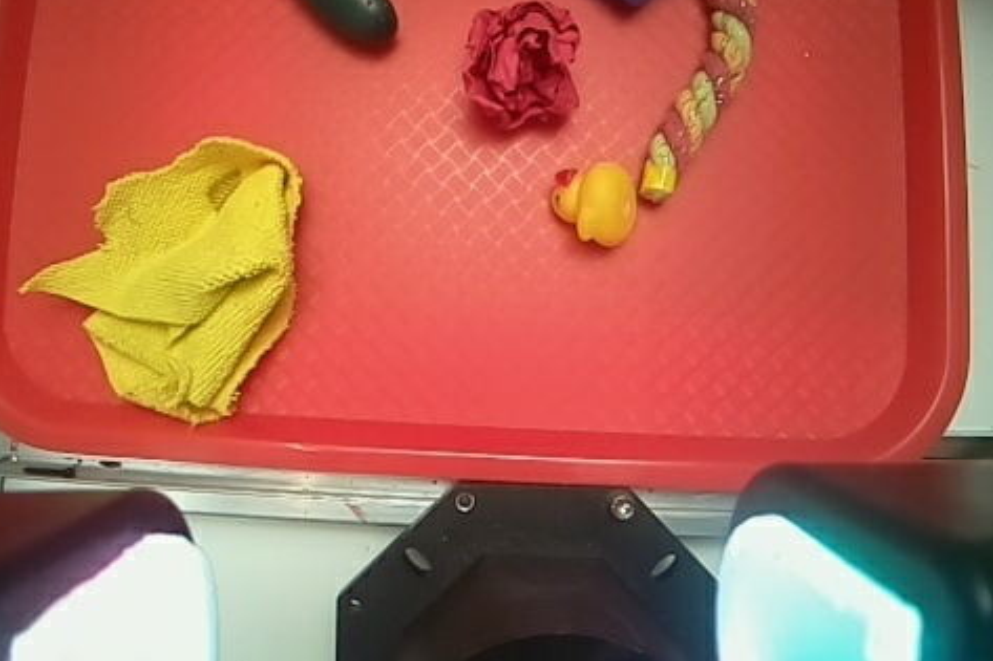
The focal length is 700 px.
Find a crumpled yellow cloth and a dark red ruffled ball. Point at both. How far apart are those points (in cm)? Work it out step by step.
Crumpled yellow cloth: pixel (187, 275), depth ≈ 25.7 cm
Dark red ruffled ball: pixel (519, 64), depth ≈ 24.7 cm
Gap across the image ≈ 14.4 cm
Depth gap = 25.7 - 24.7 = 1.0 cm
Straight-line distance = √(gap across the image² + depth gap²) = √(14.4² + 1.0²) = 14.4 cm
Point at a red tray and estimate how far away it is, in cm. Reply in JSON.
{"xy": [429, 359], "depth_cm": 27.9}
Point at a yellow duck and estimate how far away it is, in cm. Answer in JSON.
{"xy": [597, 204], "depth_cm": 25.7}
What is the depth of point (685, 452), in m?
0.27
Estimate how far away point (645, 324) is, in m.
0.28
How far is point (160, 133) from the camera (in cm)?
28.8
